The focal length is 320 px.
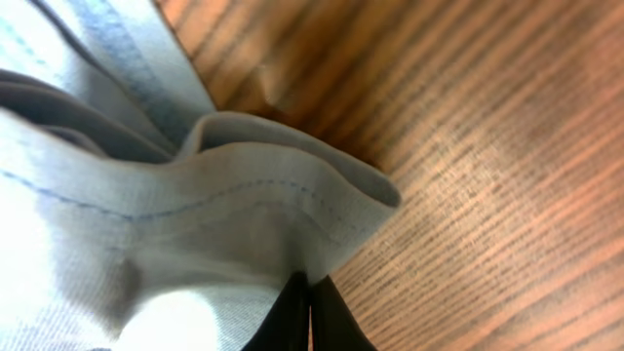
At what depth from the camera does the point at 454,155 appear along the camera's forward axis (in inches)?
2.95

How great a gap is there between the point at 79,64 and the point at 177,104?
2.2 centimetres

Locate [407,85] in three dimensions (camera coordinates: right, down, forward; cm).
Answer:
(2.1, -1.9, 6.9)

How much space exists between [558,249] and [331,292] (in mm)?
63

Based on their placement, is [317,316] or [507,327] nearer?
[317,316]

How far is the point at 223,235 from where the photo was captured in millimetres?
84

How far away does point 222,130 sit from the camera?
0.072m

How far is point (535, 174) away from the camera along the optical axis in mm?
76

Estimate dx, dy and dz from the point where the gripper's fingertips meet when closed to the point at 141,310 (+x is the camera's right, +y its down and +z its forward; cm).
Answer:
(-5.3, 0.9, 0.6)

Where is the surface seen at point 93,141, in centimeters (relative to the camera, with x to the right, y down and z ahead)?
(-5.1, -0.8, 7.3)

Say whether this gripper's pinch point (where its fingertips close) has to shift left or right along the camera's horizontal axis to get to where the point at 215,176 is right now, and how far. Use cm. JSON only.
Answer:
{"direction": "left", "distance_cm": 2.2}

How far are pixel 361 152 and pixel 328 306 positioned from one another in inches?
1.42

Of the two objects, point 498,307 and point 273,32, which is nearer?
point 273,32

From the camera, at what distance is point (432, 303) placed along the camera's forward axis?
96 mm

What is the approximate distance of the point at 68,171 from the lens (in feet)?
0.236

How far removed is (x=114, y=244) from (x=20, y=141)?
0.103 ft

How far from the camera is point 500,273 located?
9.0cm

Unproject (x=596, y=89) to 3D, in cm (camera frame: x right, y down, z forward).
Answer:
(6.1, -1.8, 6.7)

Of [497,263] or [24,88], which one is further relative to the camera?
[497,263]

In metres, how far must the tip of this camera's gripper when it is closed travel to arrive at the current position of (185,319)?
0.043

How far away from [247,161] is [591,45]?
0.076 metres

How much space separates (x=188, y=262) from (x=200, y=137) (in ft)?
0.124

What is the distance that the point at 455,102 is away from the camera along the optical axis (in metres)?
0.070

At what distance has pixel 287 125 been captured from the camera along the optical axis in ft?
0.243
